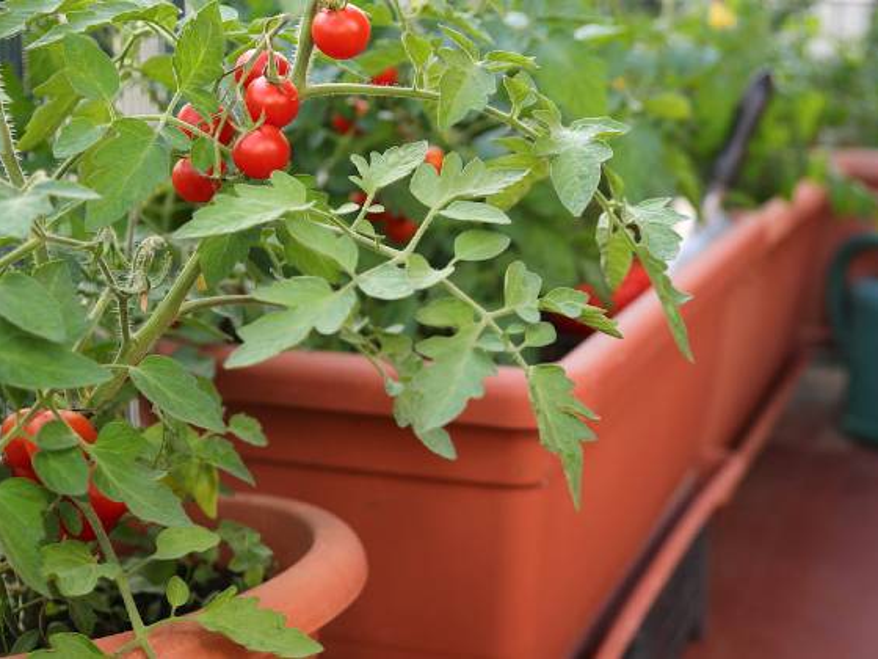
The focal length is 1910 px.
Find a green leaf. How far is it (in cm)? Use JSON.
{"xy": [560, 421], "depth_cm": 100.1}
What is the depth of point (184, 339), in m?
1.301
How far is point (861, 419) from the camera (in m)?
2.711
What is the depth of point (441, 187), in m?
1.001
